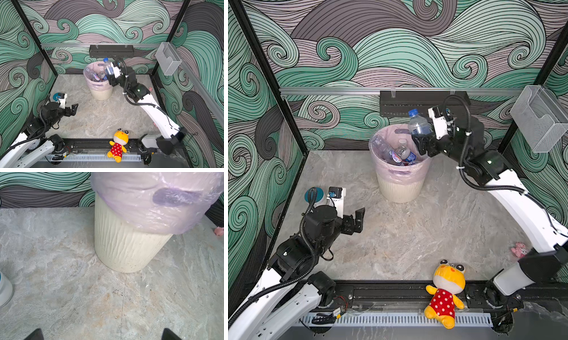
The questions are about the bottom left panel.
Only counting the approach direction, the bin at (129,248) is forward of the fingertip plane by 235 mm.
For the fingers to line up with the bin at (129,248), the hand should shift 72 mm right.
